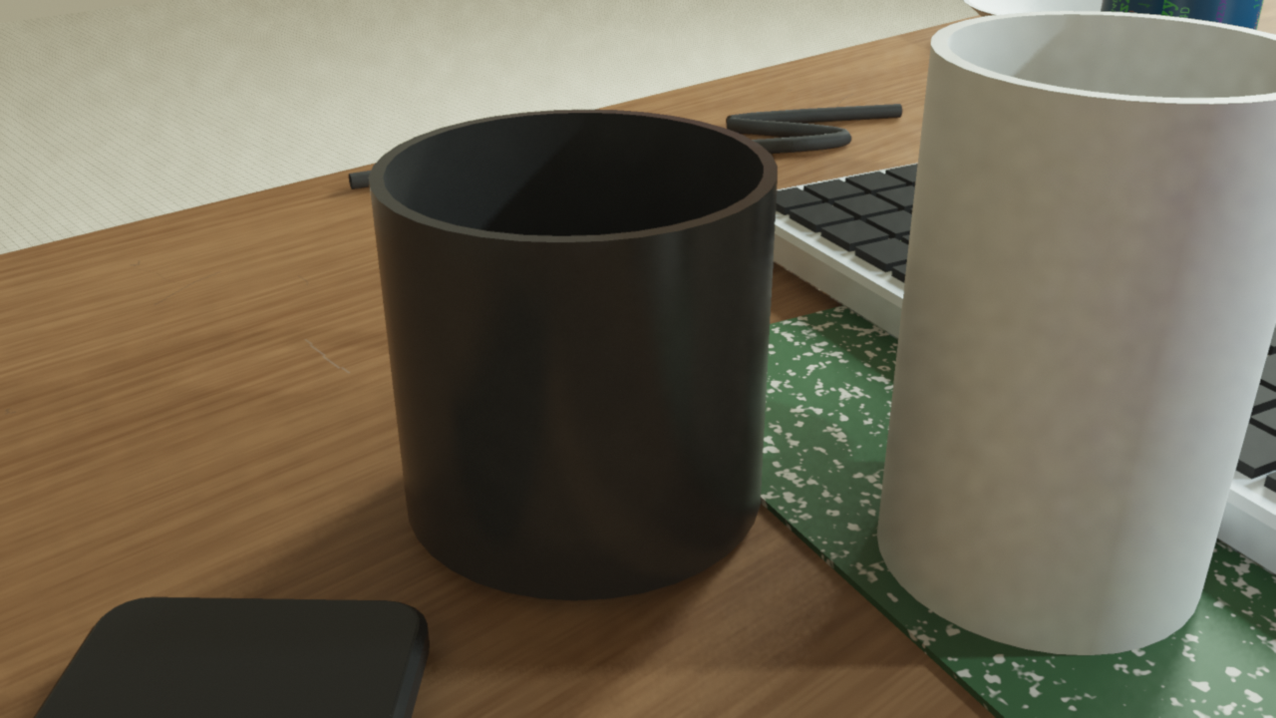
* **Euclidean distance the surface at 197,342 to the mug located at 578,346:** 19 centimeters
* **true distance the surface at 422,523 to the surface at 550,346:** 7 centimeters
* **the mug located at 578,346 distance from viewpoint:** 23 centimeters
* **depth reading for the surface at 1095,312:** 20 centimeters
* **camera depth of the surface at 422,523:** 27 centimeters
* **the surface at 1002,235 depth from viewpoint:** 21 centimeters
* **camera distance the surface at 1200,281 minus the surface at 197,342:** -17 centimeters
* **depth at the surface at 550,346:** 23 centimeters
